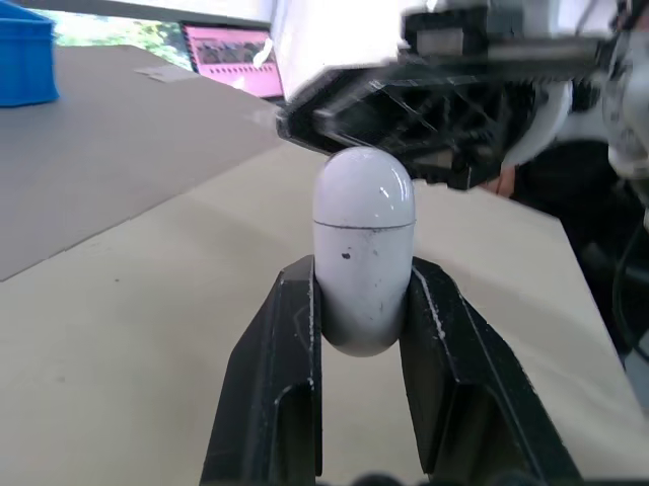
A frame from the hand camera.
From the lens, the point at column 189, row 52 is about 37 inches away.
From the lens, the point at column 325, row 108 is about 4 inches away.
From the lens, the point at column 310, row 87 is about 4 inches away.
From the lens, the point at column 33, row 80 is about 16 inches away.
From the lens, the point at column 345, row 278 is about 3 inches away.
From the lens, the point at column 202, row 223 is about 13 inches away.
